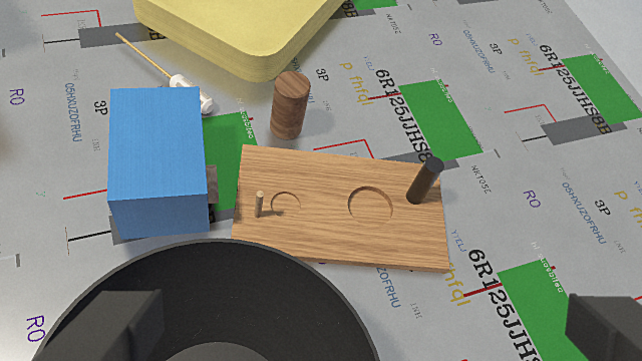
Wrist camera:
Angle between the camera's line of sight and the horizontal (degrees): 57
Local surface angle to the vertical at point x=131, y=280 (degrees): 18
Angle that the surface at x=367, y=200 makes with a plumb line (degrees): 90
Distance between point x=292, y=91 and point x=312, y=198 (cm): 9.0
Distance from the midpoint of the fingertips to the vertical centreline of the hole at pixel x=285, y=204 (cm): 17.5
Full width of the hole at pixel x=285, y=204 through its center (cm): 2.5
